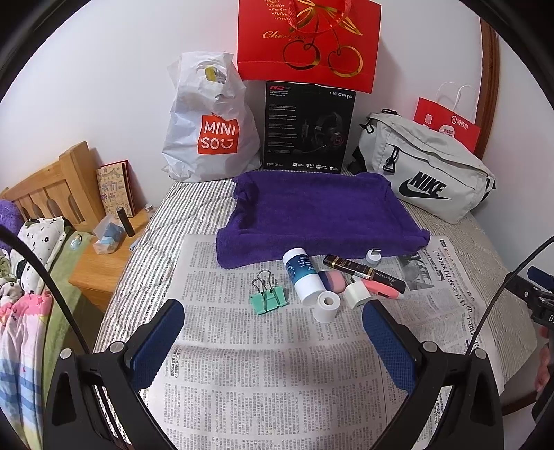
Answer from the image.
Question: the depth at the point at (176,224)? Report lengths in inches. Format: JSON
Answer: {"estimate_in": 15.0}

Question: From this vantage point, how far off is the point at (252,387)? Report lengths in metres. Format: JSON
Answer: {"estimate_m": 0.185}

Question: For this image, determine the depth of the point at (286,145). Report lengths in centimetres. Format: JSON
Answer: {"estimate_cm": 49.0}

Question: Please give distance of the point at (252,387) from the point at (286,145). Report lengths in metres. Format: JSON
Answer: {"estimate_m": 0.498}

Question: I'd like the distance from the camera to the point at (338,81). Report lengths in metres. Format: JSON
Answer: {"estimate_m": 0.361}

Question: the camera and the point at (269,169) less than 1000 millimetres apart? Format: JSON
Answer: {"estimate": true}

